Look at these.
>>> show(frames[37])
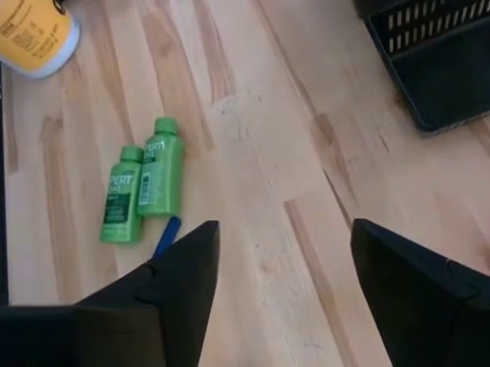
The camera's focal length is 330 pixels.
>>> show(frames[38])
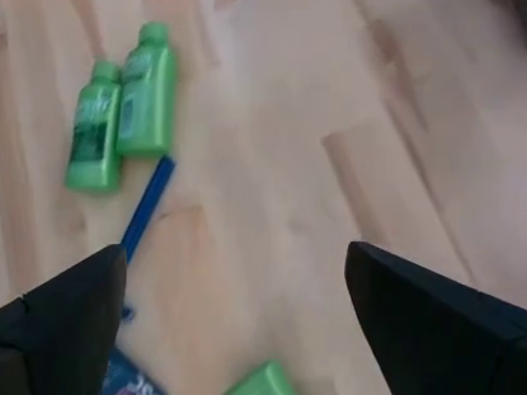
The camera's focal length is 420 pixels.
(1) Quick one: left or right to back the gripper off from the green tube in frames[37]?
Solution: right
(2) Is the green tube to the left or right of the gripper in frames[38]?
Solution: left
